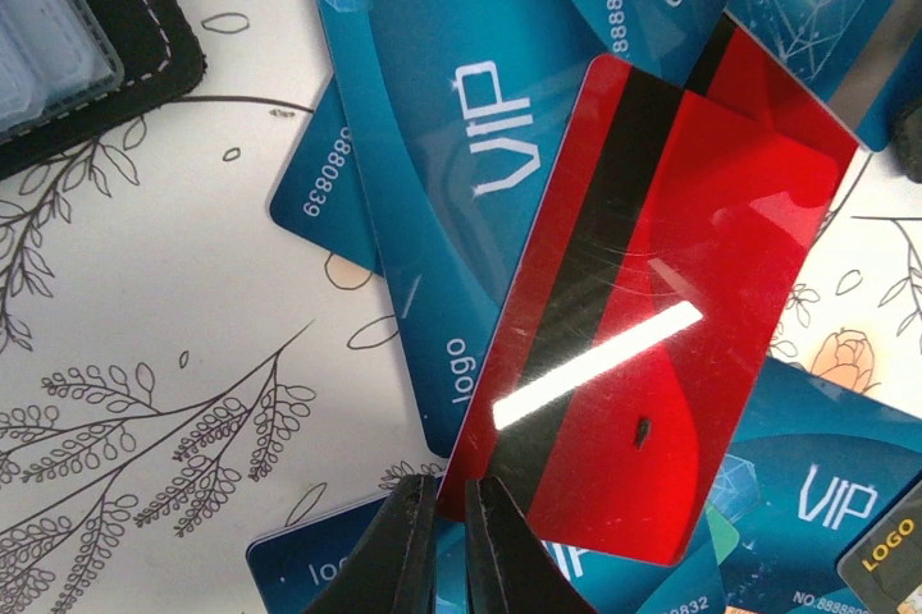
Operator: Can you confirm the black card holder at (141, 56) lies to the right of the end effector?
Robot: Nope
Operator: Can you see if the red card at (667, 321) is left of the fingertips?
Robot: Nope
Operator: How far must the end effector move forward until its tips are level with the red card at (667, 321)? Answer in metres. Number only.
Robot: 0.021
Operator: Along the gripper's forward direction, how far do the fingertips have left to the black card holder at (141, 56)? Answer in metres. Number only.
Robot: 0.015
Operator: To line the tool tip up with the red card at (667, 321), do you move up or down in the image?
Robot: up
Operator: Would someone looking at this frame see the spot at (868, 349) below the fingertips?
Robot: Nope
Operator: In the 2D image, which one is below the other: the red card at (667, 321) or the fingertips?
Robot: The fingertips
